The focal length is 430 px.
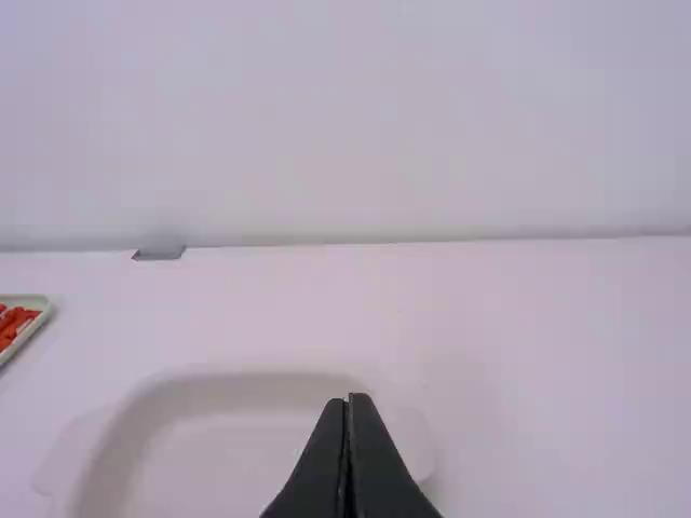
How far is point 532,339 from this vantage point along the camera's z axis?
0.403 m

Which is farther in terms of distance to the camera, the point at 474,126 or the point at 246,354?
the point at 474,126

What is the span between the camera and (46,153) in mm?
533

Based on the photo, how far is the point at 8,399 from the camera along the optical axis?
0.351m

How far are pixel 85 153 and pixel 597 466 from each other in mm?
627

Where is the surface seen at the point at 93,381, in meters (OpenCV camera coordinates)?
(-0.222, 0.103, 0.367)

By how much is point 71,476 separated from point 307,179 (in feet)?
1.319

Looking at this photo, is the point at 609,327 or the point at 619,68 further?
the point at 619,68

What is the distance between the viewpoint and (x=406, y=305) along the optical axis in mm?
453

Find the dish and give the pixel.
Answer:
[216, 431]

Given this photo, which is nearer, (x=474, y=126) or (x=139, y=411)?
(x=139, y=411)

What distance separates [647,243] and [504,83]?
11.48 inches

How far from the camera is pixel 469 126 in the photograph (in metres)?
0.524

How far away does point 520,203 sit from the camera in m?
0.574

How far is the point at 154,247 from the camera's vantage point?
1.930ft

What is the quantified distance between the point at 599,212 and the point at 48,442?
0.667 m

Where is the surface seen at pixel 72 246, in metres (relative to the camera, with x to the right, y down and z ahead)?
(-0.389, -0.025, 0.596)

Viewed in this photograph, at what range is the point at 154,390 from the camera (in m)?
0.312
